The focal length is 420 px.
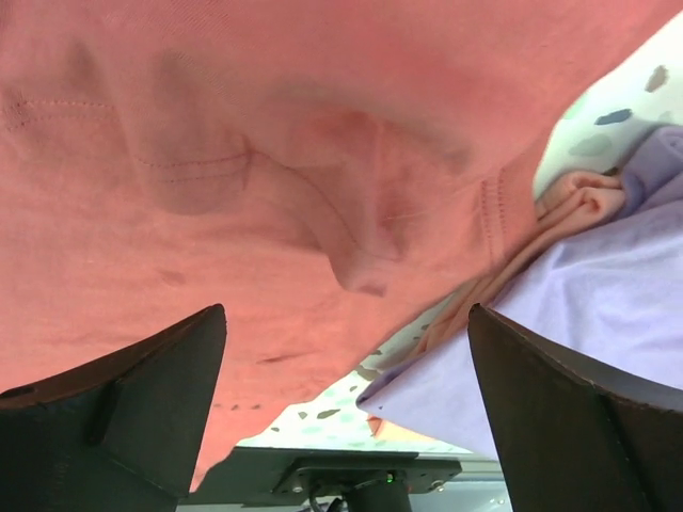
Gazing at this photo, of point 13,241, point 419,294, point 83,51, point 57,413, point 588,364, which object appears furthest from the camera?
point 419,294

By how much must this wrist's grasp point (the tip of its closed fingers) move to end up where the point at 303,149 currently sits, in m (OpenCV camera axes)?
(-0.017, -0.063, 0.018)

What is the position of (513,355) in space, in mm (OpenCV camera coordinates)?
(43, 24, 109)

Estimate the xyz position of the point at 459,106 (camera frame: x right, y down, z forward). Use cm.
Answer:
(4.3, -6.2, 16.5)

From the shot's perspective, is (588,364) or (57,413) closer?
(57,413)

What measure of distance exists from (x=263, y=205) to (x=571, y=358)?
0.134 meters

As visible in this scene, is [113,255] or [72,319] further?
[72,319]

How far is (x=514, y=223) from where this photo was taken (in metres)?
0.202

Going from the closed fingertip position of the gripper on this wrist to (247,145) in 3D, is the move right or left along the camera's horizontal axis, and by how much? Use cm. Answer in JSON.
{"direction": "left", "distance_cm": 3.8}

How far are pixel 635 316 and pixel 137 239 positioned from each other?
246 millimetres

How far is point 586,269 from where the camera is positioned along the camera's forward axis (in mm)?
193

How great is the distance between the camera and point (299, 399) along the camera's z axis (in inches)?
12.13

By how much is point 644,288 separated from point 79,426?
223 millimetres

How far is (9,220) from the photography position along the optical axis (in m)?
0.165

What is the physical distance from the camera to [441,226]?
0.656 feet

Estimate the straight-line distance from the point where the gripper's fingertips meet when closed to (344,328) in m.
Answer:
0.109

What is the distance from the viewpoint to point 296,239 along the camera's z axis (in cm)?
20.0

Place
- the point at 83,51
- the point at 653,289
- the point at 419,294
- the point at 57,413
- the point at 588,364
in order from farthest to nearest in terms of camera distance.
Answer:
the point at 419,294
the point at 653,289
the point at 83,51
the point at 588,364
the point at 57,413

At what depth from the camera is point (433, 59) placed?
0.496 feet

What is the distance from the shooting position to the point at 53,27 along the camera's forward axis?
0.123 m

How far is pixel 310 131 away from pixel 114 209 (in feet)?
0.283

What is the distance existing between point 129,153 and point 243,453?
0.934ft

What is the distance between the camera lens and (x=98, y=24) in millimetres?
125

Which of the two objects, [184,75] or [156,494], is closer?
[156,494]

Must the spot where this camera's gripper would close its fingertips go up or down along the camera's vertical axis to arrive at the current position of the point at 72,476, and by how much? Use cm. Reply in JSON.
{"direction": "down", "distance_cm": 1.7}

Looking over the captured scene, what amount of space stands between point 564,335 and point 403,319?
0.293 ft

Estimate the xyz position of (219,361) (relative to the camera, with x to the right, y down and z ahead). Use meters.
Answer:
(-0.044, 0.033, 0.141)
